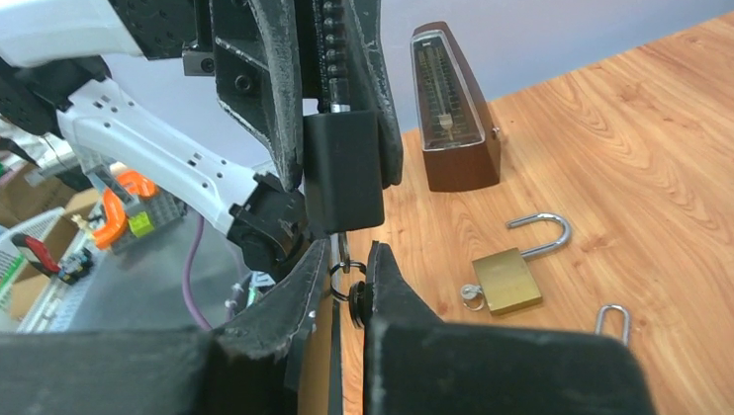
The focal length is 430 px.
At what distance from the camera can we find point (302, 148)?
0.11 m

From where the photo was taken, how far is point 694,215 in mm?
414

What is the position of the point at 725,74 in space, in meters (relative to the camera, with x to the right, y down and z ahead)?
(0.449, -0.167, 0.529)

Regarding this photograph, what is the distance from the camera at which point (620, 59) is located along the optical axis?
2.060ft

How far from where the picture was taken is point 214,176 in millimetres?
433

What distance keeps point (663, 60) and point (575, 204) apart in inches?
11.60

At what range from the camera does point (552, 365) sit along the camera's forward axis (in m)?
0.03

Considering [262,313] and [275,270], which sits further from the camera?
[275,270]

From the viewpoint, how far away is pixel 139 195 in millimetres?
761

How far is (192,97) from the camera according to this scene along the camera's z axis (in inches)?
27.33

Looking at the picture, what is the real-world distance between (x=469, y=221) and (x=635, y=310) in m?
0.20

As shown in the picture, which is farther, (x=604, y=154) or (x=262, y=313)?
(x=604, y=154)

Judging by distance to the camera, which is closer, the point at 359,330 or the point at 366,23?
the point at 366,23

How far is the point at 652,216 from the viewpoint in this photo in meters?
0.43

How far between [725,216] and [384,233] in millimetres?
354

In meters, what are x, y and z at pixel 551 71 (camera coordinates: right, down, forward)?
(0.308, -0.227, 0.705)

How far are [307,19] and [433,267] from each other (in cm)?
39.8

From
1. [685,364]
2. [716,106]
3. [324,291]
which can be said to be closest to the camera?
[324,291]

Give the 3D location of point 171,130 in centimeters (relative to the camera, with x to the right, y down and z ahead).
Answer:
(-20.2, -7.9, 43.4)

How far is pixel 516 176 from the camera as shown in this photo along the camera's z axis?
53.8cm

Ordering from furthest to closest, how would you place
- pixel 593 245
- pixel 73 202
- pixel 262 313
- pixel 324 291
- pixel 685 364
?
pixel 73 202
pixel 593 245
pixel 685 364
pixel 324 291
pixel 262 313

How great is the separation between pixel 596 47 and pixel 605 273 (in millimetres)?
447

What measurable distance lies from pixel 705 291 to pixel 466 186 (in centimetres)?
26.6
